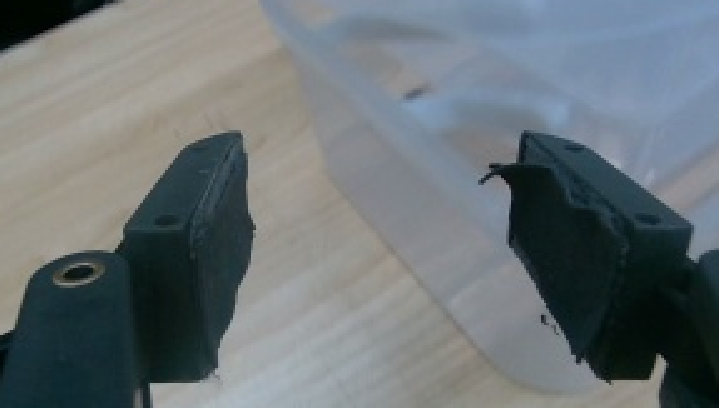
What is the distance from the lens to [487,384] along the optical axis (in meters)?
0.206

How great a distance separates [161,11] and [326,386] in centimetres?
34.3

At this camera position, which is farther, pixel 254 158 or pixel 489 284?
pixel 254 158

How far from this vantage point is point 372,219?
25.8 centimetres

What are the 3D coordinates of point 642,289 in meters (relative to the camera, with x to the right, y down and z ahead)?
(0.040, 0.012, 0.078)

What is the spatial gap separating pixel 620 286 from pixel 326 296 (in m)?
0.170

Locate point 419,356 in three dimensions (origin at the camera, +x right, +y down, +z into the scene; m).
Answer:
(0.023, 0.060, 0.216)

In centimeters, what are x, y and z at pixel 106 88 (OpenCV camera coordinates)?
(-17.5, -8.0, 36.5)

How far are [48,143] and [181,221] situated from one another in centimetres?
31.2

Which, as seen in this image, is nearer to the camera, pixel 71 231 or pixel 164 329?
pixel 164 329

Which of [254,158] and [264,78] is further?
[264,78]

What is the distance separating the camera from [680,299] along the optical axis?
0.077 m

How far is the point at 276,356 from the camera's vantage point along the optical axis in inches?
8.82

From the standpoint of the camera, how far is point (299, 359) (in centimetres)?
22.2

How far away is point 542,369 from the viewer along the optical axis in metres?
0.206

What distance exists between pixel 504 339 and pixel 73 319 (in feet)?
0.593

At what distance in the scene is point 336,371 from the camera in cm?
21.7

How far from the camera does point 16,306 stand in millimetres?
257

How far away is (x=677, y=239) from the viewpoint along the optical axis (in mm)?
76

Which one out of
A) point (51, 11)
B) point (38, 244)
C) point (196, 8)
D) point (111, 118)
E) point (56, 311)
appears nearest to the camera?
point (56, 311)

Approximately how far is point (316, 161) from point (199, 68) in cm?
13.2

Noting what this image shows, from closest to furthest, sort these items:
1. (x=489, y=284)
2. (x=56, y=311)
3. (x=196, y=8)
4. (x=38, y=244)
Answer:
(x=56, y=311) < (x=489, y=284) < (x=38, y=244) < (x=196, y=8)

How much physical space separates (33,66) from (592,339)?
1.454ft
